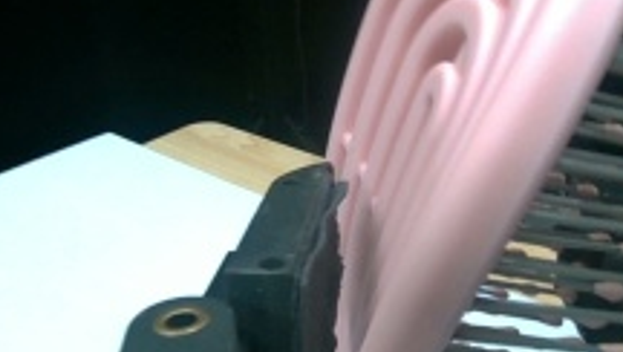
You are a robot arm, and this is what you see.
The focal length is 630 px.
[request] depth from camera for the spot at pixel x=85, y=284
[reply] 382 mm
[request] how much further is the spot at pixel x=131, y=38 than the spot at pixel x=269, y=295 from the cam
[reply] 1231 mm
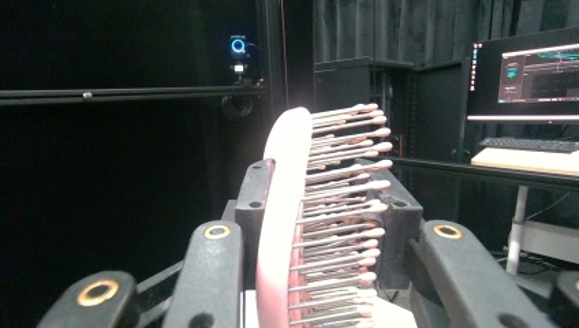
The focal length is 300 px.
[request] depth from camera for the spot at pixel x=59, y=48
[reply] 919 mm
